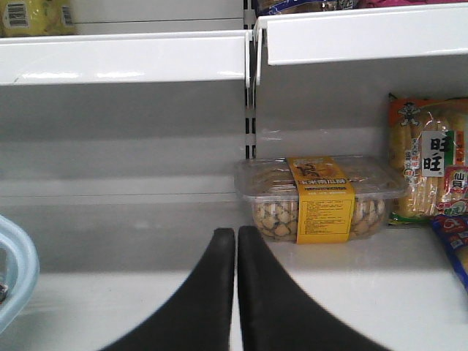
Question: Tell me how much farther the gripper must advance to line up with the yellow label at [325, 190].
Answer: Approximately 13 inches

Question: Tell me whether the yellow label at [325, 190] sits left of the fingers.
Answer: No

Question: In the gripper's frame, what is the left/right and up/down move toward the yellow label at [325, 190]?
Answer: Right by 5 inches, down by 5 inches

